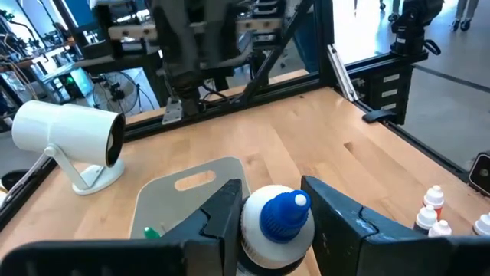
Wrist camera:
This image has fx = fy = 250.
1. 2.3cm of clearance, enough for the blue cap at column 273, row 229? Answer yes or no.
yes
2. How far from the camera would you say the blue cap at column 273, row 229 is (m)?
The estimated depth of the blue cap at column 273, row 229 from the camera is 0.077m.
